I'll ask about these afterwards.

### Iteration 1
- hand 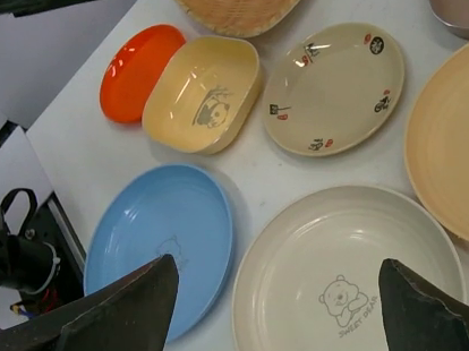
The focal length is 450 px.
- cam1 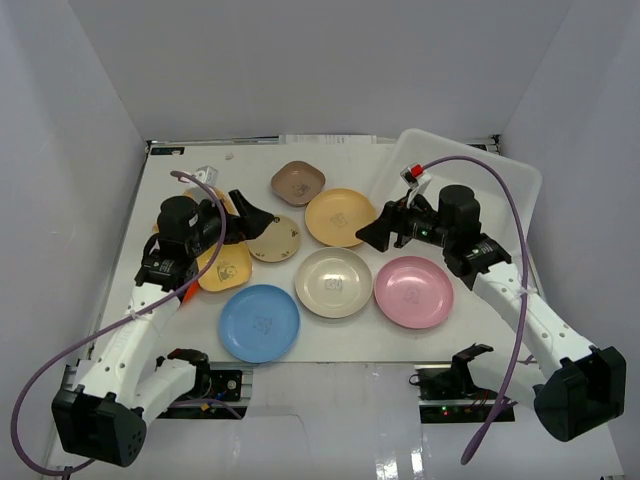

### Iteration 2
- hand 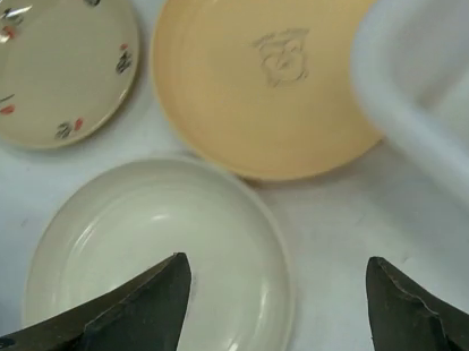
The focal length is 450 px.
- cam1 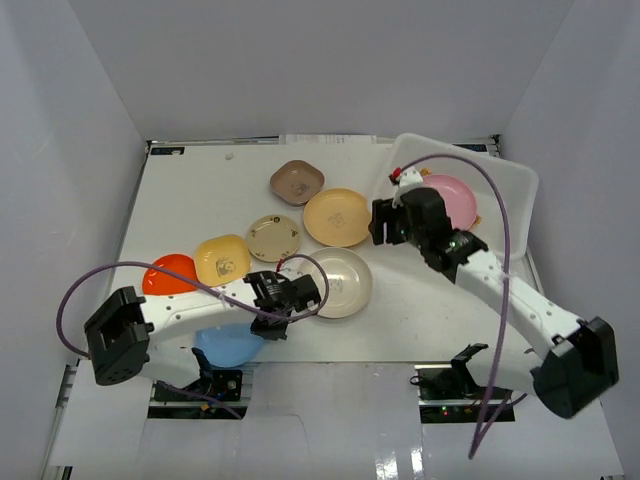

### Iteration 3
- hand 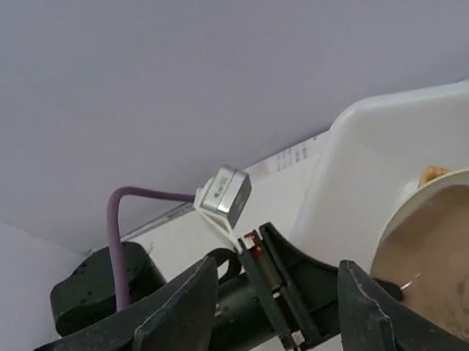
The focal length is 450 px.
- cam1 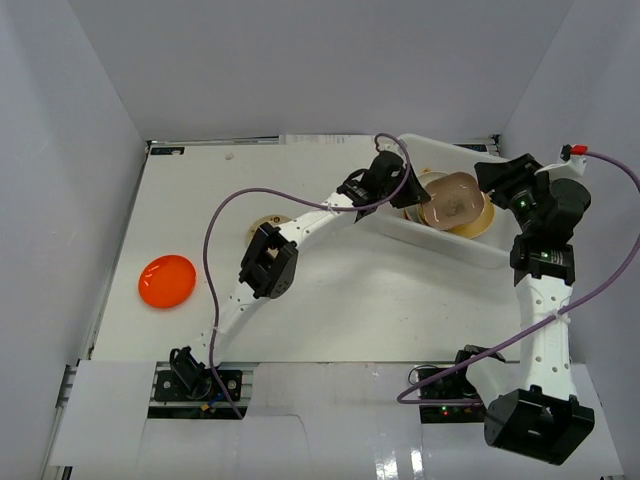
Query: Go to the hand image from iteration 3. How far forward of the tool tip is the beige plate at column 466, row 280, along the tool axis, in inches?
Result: 3.3 inches.
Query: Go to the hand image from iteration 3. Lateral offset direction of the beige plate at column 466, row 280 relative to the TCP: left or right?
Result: My answer: right.
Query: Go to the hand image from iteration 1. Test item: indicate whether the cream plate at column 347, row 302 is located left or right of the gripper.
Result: Right, that's it.
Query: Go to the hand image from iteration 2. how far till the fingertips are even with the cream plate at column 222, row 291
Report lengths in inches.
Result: Approx. 3.1 inches.
